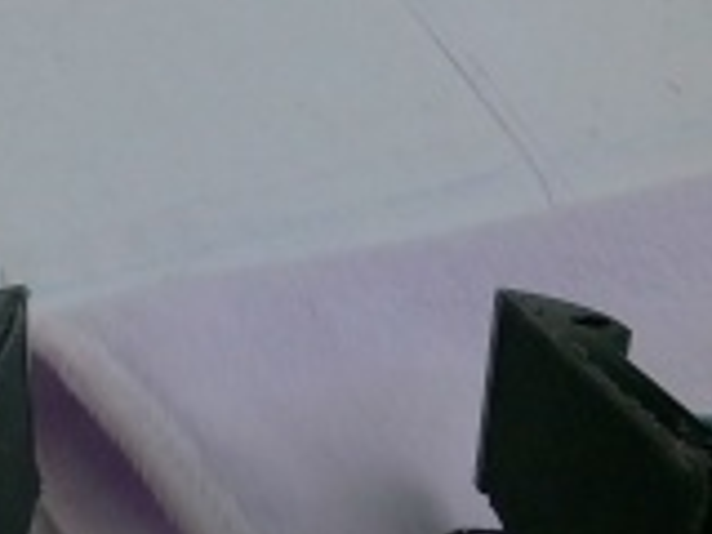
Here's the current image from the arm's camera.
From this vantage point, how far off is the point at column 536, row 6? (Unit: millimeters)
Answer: Roughly 267 millimeters.
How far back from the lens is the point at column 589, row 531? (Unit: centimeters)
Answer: Roughly 9.1 centimeters.
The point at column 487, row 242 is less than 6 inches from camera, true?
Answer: No.
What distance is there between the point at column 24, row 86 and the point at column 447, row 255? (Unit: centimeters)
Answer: Roughly 8.9 centimeters.
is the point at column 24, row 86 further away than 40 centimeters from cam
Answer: No.
